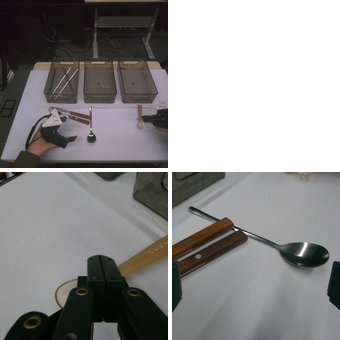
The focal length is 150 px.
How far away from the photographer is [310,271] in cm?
17.1

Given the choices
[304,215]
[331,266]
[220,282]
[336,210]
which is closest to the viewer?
[220,282]

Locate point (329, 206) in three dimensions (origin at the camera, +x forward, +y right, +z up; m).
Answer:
(0.264, 0.120, 0.083)

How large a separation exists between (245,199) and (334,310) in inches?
7.53

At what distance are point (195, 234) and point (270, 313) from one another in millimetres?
114

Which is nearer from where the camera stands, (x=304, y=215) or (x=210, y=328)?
(x=210, y=328)

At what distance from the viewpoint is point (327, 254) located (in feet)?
0.54

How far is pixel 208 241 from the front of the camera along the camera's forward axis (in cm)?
16.9

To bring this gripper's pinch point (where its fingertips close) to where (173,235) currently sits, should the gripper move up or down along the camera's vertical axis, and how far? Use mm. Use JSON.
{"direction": "up", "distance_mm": 32}

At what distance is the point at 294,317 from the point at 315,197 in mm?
221

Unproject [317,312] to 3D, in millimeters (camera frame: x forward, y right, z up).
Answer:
(142, 55, -51)

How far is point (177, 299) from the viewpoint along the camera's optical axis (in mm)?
78

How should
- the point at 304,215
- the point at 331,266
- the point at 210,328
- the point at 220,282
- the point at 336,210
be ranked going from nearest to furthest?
1. the point at 210,328
2. the point at 220,282
3. the point at 331,266
4. the point at 304,215
5. the point at 336,210

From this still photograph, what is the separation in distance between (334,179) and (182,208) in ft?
1.03

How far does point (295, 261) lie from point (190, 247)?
11.3 cm

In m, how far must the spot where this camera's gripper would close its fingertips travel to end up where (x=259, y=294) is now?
0.04

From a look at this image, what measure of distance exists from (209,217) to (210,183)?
9.0cm

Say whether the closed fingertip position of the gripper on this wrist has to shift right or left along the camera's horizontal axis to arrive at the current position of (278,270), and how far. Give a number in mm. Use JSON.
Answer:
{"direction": "right", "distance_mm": 26}

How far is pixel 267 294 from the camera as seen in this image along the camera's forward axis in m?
0.15

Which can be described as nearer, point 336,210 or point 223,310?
point 223,310

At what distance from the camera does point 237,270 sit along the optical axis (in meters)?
0.16

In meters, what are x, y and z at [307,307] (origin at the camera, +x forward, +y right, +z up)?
(0.144, 0.047, -0.047)

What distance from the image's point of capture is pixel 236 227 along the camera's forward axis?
19.5 centimetres

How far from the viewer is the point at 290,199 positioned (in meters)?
0.26

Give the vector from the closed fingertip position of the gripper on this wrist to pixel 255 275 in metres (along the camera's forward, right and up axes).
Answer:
(0.042, 0.001, -0.013)

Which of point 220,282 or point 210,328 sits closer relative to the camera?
point 210,328

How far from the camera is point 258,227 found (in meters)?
0.20
